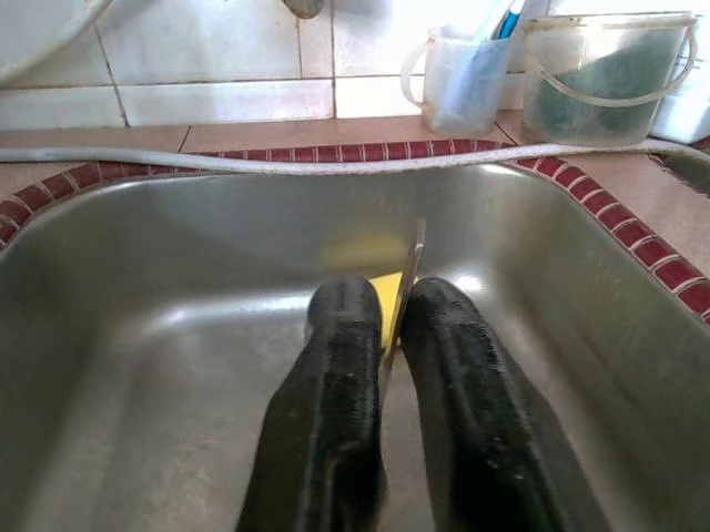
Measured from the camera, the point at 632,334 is 0.27 meters away.
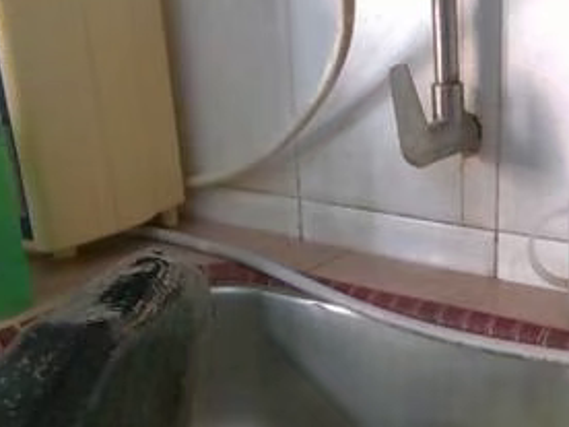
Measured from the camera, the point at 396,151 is 0.64 meters away.
